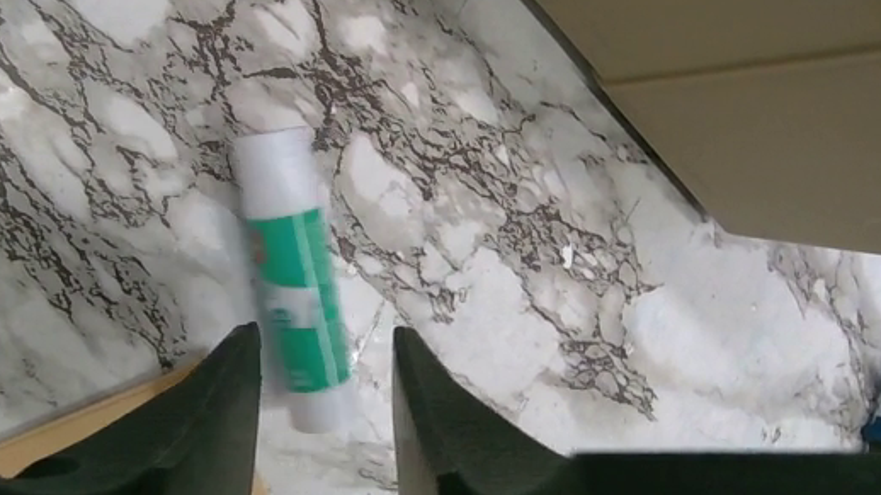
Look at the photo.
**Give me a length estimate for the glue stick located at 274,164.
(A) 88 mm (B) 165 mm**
(A)

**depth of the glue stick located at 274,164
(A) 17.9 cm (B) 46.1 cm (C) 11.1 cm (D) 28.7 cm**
(A)

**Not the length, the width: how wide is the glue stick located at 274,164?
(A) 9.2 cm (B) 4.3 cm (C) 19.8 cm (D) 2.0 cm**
(D)

